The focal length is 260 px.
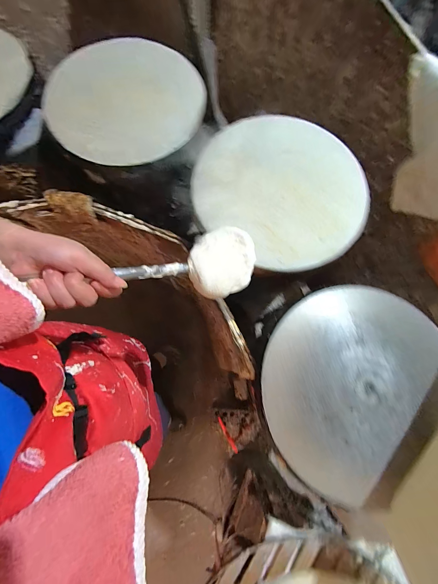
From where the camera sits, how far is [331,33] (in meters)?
0.664

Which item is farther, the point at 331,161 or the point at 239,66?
the point at 239,66

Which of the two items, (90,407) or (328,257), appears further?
(328,257)

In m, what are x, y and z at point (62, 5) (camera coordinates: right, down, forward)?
(-0.716, -1.310, 1.196)

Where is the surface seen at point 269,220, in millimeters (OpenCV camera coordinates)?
(108, -153, 563)

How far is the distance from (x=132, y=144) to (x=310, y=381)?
0.651 m

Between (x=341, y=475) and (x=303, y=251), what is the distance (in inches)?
16.21

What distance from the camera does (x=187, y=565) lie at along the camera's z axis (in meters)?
1.164

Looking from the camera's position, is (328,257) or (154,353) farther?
(154,353)

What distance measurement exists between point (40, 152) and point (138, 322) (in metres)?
0.757

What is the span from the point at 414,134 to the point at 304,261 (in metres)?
0.365

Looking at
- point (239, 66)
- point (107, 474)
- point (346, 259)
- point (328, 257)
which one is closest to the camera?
point (107, 474)

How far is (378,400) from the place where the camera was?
47.3cm

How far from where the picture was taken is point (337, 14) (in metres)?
0.636

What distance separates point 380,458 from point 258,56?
1.339m

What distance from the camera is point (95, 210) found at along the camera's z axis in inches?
26.03

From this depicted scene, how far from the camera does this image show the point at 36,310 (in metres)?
0.230

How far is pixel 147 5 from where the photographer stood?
1113mm

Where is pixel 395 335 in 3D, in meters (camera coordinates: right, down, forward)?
(0.335, 0.083, 0.499)

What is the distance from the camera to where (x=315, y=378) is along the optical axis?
0.482 m

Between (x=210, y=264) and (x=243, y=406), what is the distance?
1.061 meters

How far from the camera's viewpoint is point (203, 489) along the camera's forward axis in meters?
1.200

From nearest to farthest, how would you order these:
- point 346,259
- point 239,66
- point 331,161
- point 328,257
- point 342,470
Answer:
point 342,470, point 328,257, point 331,161, point 346,259, point 239,66
